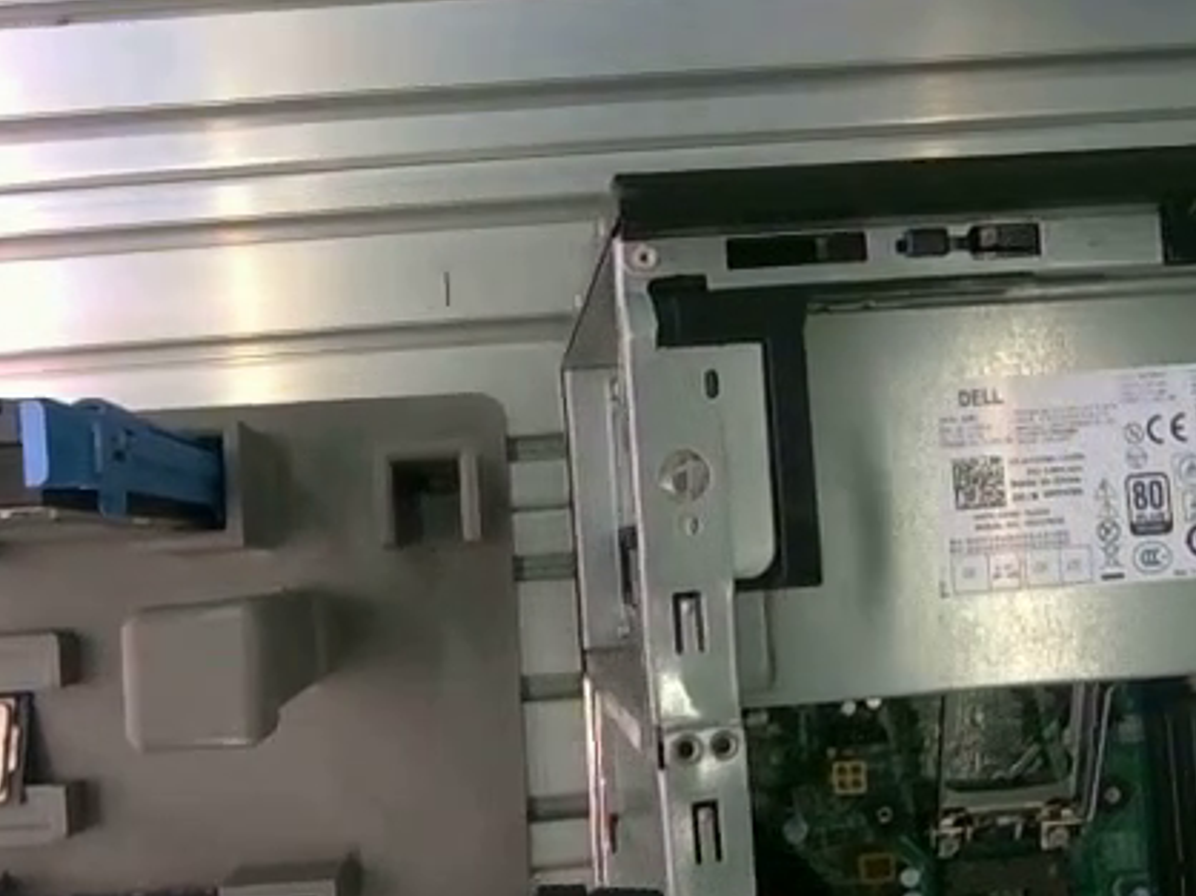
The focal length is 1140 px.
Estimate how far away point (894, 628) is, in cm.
22.0
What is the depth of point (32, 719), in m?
0.364
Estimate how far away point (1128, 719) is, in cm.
36.3
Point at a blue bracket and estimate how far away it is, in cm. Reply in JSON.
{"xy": [98, 448], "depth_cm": 22.8}
